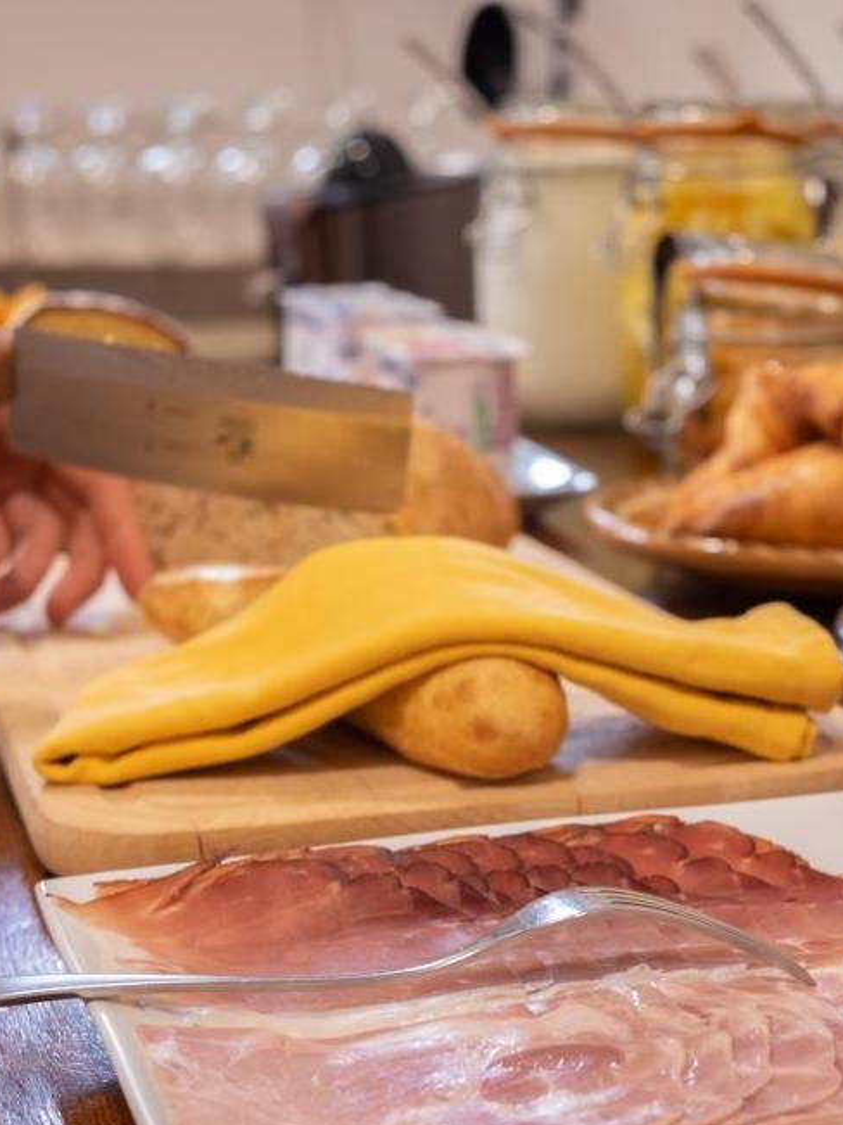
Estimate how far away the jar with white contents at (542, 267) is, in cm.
220.9
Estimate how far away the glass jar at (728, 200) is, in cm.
198.2
